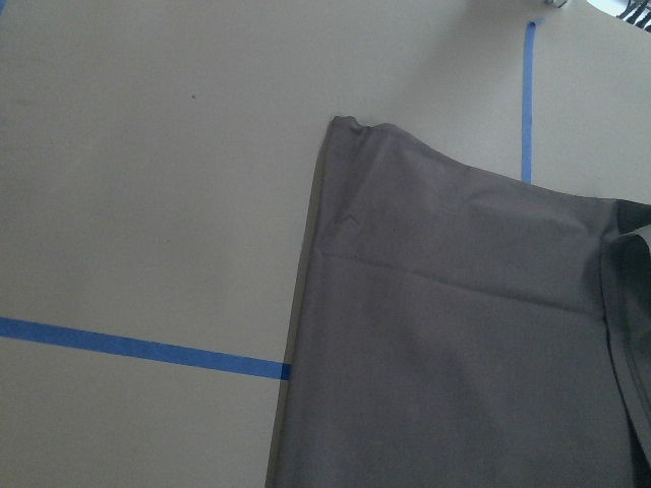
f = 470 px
Operator: Do you think the point at (x=4, y=473) or the point at (x=594, y=438) is closer to the camera? Use a full sentence.
Robot: Looking at the point at (x=4, y=473) and the point at (x=594, y=438), what sits nearer the lens is the point at (x=4, y=473).
Operator: How much extra distance from the camera does the point at (x=245, y=46) have compared with the point at (x=215, y=393) (metres)? Use a full sentence.
Robot: Measured from the camera, the point at (x=245, y=46) sits behind the point at (x=215, y=393) by 0.065 m.
Operator: Estimate the real-world distance between the point at (x=4, y=473) and the point at (x=215, y=393). Use metres. Use a full sentence.
Robot: The point at (x=4, y=473) and the point at (x=215, y=393) sit about 0.109 m from each other.
Operator: how far the point at (x=53, y=100) from the point at (x=379, y=339)
Use metres. Use a full sentence.
Robot: The distance from the point at (x=53, y=100) to the point at (x=379, y=339) is 0.255 m.
Operator: Say how far the point at (x=594, y=438) is from the point at (x=245, y=46). Use metres. Use a full sentence.
Robot: The segment joining the point at (x=594, y=438) and the point at (x=245, y=46) has a length of 0.385 m.
Operator: What's the camera's distance to the point at (x=374, y=399) (metres)? Use a full sentence.
Robot: Measured from the camera, the point at (x=374, y=399) is 0.303 m away.
Operator: Find the depth of the point at (x=53, y=100). Use metres. Use a full sentence.
Robot: In camera coordinates, the point at (x=53, y=100) has a depth of 0.289 m.
Operator: Report the depth value at the point at (x=379, y=339). Use metres. Use a full sentence.
Robot: Measured from the camera, the point at (x=379, y=339) is 0.315 m away.
